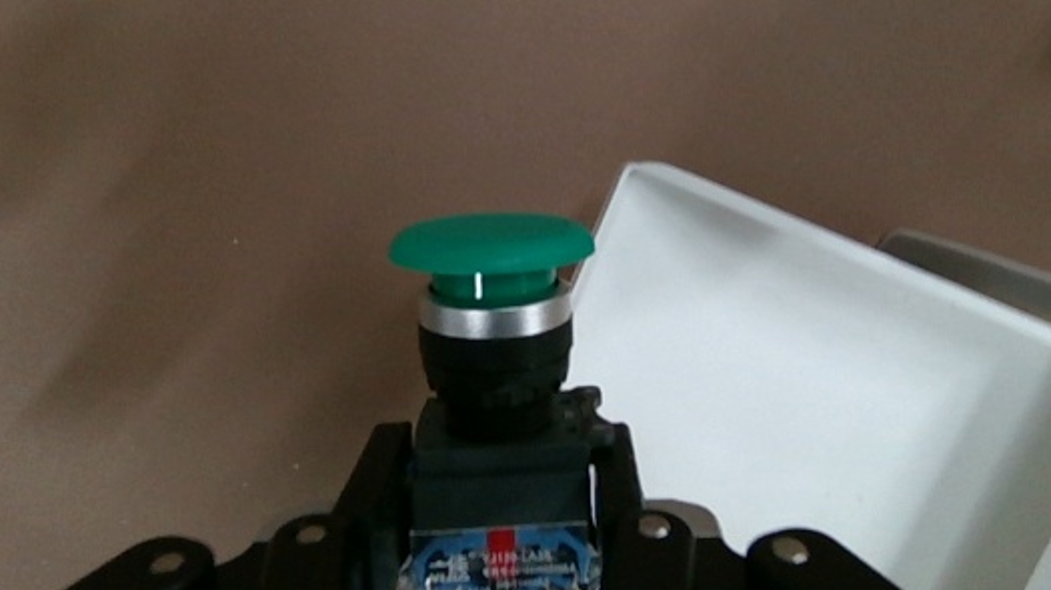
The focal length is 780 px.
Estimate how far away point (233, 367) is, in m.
0.353
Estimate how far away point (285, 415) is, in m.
0.358
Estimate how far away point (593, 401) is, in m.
0.157
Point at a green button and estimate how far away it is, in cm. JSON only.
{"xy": [491, 247], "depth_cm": 13.7}
